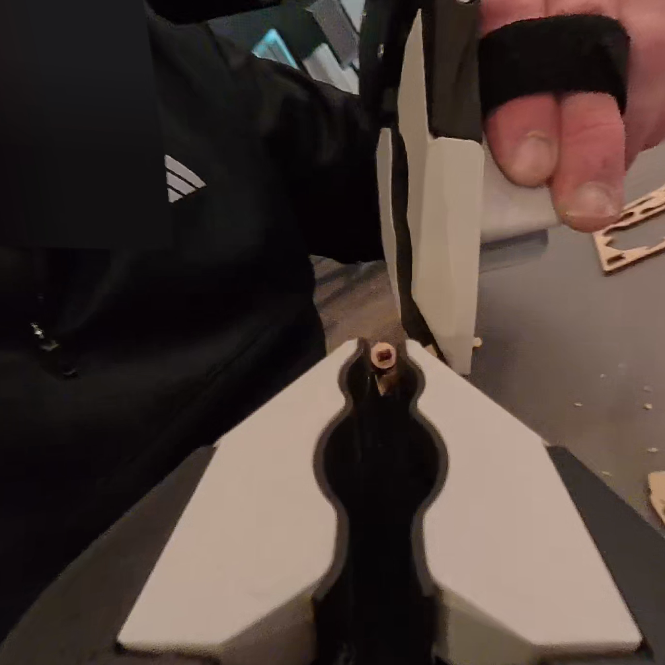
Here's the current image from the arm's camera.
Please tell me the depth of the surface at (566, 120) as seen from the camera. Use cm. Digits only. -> 15.7
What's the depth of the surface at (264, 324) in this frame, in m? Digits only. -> 0.345
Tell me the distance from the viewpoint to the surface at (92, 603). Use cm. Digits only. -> 6.7
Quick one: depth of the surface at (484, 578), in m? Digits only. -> 0.066
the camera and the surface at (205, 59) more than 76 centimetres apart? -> no
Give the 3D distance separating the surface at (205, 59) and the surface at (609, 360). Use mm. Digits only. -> 322
